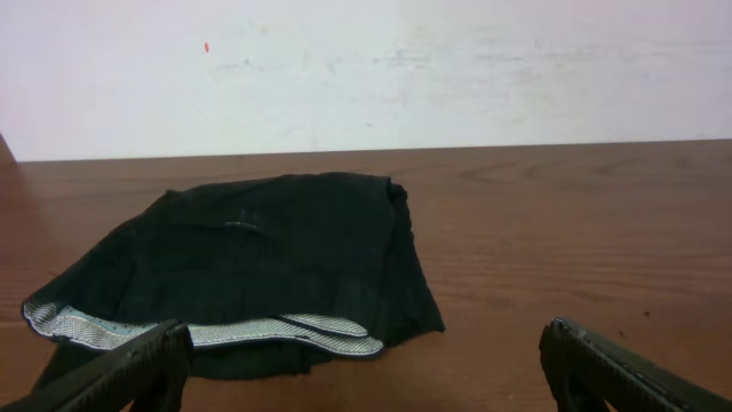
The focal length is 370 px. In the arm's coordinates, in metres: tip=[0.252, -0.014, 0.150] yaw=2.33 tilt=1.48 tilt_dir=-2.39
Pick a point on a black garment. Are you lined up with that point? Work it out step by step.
Black garment: at (272, 261)
Spot straight below the gripper: below the picture
Error right in the picture ≈ -0.074 m
Error up in the picture ≈ 0.161 m
Picture right, in the arm's axes = (cos(yaw), sin(yaw)) = (cos(2.33), sin(2.33)) = (-0.688, 0.725)
Picture up, in the arm's axes = (-sin(yaw), cos(yaw)) = (-0.725, -0.688)
Move = error right × picture right + error up × picture up = -0.074 × (-0.688, 0.725) + 0.161 × (-0.725, -0.688) = (-0.066, -0.164) m
New position = tip + move = (0.252, -0.014) + (-0.066, -0.164) = (0.186, -0.178) m
Length of the move = √((-0.066)² + (-0.164)²) = 0.177 m
Lined up (within 0.02 m)? 0.177 ≥ 0.02, so no
